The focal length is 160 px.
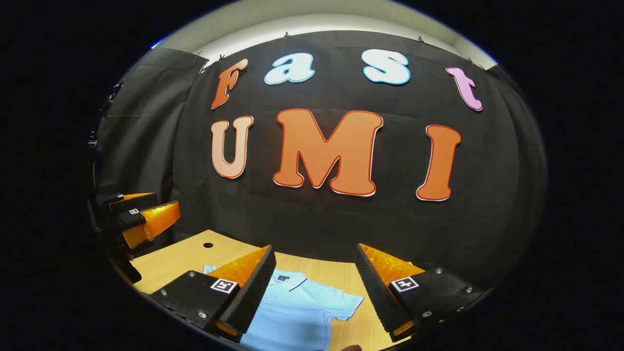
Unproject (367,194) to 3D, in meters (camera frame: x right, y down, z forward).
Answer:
(0.177, 0.053, 0.479)

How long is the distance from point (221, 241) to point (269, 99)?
0.760 meters

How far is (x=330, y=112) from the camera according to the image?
46.7cm

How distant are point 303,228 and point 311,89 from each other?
580mm

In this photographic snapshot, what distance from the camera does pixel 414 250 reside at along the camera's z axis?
490 mm

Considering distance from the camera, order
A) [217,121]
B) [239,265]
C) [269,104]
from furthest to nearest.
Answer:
[217,121] → [269,104] → [239,265]

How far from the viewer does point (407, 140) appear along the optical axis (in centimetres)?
41.9

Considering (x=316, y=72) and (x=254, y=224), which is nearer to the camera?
(x=316, y=72)

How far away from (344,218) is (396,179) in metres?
0.231

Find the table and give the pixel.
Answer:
(185, 259)

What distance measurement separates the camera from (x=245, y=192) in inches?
23.17

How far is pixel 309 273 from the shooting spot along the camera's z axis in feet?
1.601

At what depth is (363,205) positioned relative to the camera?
49.3 cm

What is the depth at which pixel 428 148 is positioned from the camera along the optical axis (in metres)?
0.404

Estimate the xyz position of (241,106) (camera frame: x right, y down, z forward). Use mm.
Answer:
(-306, -358, 549)

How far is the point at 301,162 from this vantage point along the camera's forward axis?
1.665ft

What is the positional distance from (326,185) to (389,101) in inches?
15.51

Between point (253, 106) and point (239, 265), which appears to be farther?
point (253, 106)
